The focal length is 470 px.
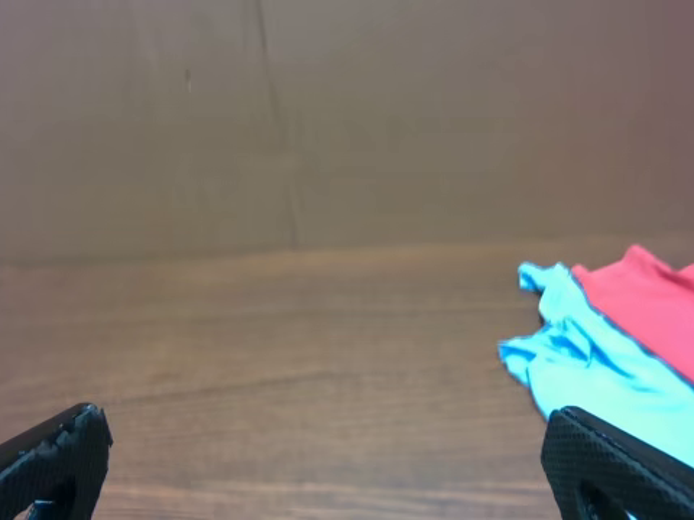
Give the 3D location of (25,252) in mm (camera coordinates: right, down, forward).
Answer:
(-491, -12, 690)

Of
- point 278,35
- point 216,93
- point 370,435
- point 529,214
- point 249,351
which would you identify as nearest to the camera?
point 370,435

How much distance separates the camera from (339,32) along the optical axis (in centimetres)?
52.5

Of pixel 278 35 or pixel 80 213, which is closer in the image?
pixel 278 35

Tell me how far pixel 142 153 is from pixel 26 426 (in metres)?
0.352

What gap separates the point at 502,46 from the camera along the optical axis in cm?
52.7

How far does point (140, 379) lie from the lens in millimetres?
451

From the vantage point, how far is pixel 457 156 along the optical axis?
58.8 centimetres

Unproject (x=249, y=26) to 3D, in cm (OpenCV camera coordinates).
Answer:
(-11.1, -26.6, 52.6)

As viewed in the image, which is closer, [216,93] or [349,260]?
[216,93]

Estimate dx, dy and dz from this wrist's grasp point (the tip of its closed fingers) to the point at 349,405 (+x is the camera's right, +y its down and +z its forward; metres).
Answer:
(0.006, 0.090, 0.307)

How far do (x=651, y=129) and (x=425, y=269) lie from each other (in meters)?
0.309

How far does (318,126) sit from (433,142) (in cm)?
14.2

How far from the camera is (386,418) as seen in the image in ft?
1.268

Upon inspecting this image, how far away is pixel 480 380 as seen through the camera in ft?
1.359

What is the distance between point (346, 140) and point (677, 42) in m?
0.374

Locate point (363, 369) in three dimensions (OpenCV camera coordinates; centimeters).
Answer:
(1.5, 10.2, 43.9)

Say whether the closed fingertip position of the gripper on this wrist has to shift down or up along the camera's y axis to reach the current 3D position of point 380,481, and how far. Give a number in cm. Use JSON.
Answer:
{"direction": "down", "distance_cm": 12.4}

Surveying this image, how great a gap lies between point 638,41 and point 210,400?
58.0cm

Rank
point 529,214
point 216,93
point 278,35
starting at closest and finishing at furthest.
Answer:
point 278,35, point 216,93, point 529,214

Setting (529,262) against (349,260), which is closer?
(529,262)

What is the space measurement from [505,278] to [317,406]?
0.914ft

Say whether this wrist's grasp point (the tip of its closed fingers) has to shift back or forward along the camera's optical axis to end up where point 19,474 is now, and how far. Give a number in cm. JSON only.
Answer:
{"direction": "back", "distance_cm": 2.9}

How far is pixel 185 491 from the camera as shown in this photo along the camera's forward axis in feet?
1.112

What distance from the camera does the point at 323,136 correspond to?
0.584 meters

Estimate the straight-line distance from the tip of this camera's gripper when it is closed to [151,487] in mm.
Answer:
318

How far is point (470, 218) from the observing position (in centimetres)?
62.7
